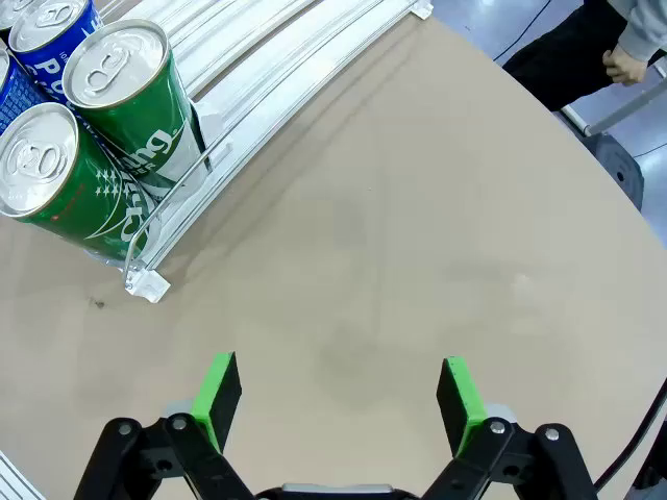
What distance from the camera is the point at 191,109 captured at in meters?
0.187

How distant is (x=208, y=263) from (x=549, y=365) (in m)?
0.298

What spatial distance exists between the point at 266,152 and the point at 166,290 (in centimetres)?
12.7

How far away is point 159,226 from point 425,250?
198 mm

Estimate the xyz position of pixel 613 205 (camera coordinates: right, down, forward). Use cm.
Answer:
(30.8, -6.0, 32.6)

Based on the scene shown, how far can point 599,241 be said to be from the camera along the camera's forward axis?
12.40 inches

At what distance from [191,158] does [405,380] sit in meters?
0.214

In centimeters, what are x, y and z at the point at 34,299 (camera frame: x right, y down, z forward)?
(-24.0, 3.2, 23.3)

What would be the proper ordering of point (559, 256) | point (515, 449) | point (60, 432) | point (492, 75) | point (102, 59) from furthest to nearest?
point (492, 75) → point (559, 256) → point (60, 432) → point (102, 59) → point (515, 449)

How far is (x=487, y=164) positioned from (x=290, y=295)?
20.4cm

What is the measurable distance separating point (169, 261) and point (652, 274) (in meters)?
0.501

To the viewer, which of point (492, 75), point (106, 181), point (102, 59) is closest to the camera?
point (102, 59)

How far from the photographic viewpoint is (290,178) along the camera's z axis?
276 mm

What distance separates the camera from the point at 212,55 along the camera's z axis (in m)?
0.276

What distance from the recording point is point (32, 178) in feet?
0.376

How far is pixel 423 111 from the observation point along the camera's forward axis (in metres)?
0.303

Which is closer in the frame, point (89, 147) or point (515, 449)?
point (515, 449)

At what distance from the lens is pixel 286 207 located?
273 millimetres

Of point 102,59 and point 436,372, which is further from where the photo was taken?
point 436,372

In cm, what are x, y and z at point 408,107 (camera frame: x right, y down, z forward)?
(6.5, -13.1, 30.1)

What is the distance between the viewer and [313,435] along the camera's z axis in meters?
0.252

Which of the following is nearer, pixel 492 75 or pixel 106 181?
pixel 106 181

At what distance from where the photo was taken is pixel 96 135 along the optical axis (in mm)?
148
